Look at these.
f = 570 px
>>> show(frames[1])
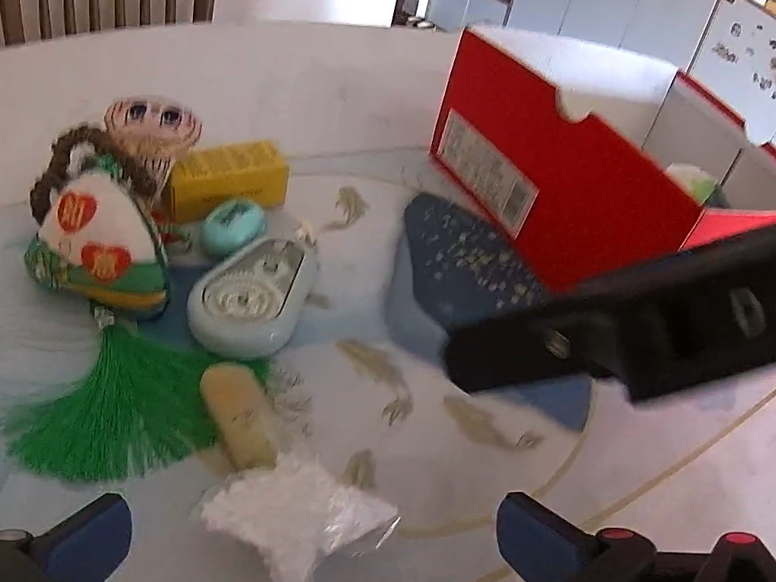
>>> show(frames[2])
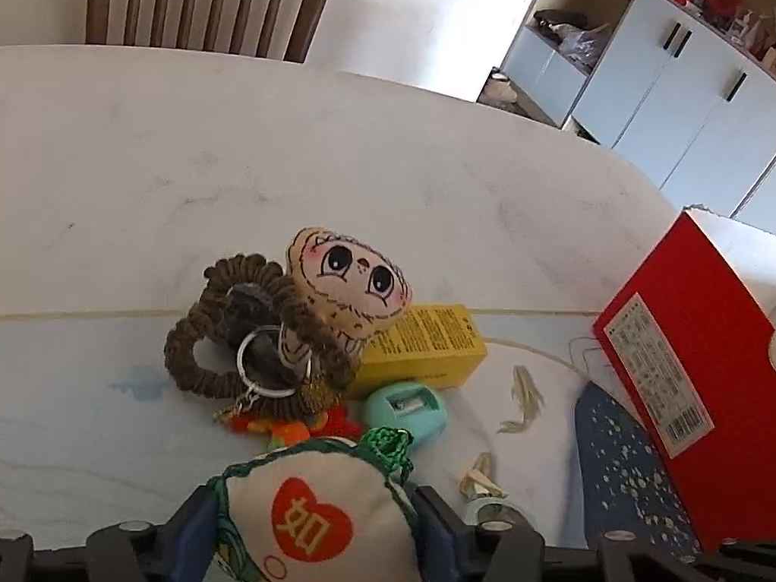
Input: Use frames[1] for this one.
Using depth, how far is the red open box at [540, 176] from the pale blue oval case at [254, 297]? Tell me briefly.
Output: Around 18.9 centimeters.
